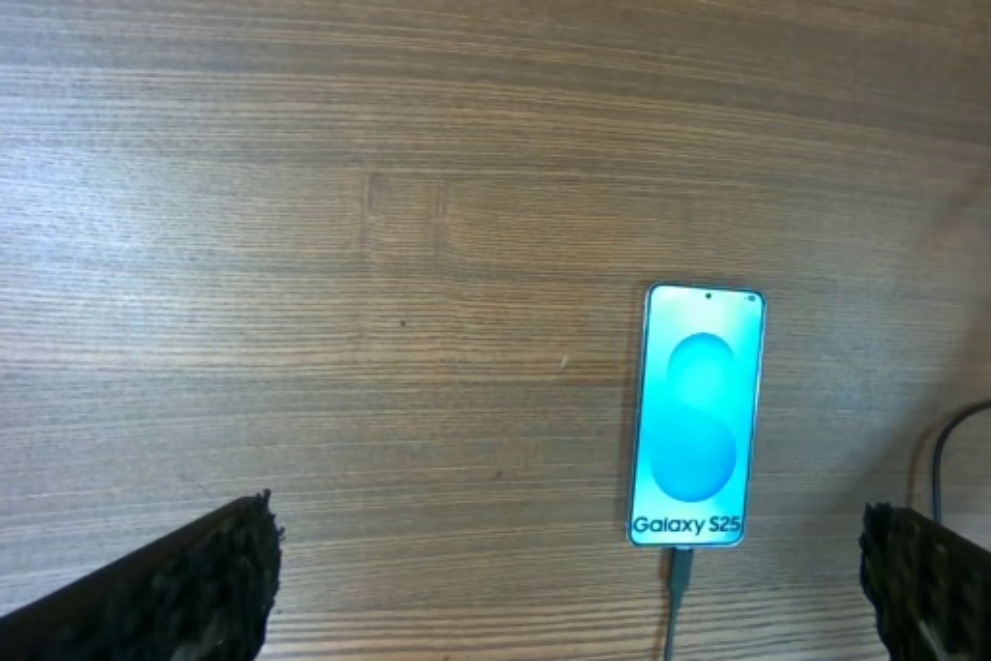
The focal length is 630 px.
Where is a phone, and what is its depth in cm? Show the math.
Pixel: (704, 331)
Endpoints: (686, 546), (707, 286)
Span in the image = sqrt((707 - 686)^2 + (546 - 286)^2) = 261 px
True span ≈ 14.6 cm
Depth = focal length * true span / span in the image = 630 * 14.6 / 261 = 35.2 cm
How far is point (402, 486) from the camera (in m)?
0.321
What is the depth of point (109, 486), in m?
0.290
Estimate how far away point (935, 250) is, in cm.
38.9
